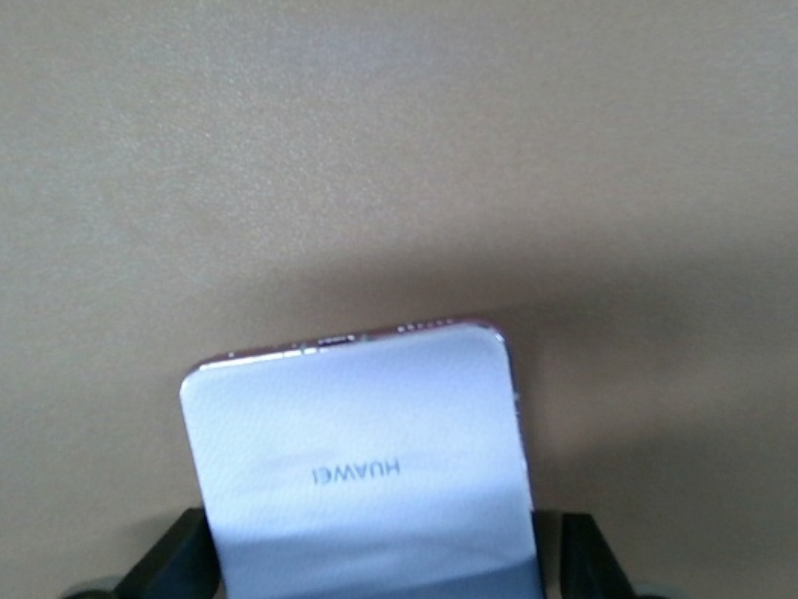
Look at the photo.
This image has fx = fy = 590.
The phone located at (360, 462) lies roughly 4.8 centimetres from the fingertips.
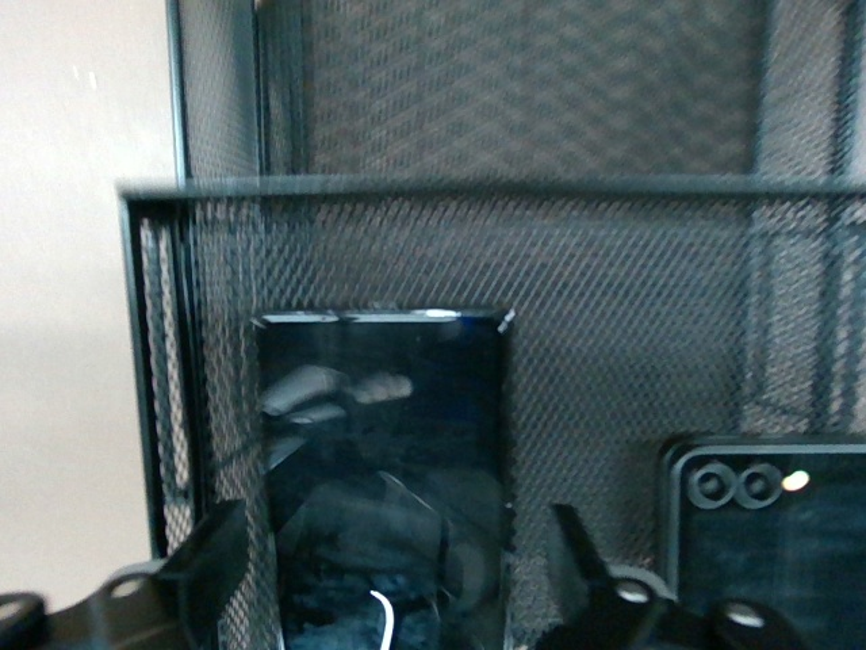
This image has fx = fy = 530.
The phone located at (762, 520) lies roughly 10.6 centimetres from the fingertips.
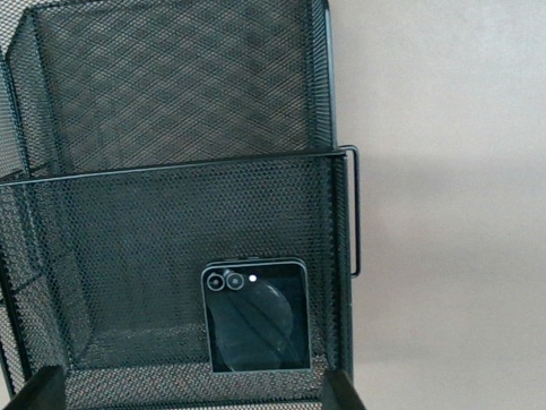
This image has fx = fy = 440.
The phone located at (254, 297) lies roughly 13.8 centimetres from the fingertips.
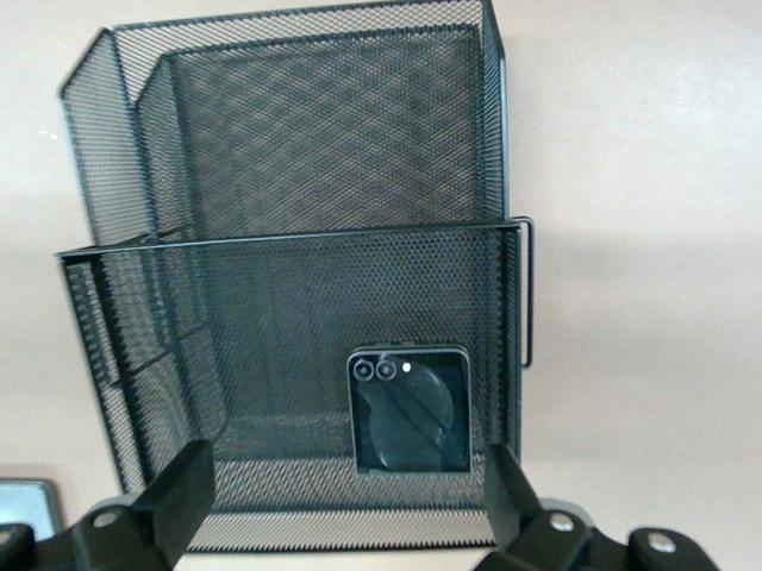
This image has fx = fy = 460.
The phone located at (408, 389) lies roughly 10.7 centimetres from the fingertips.
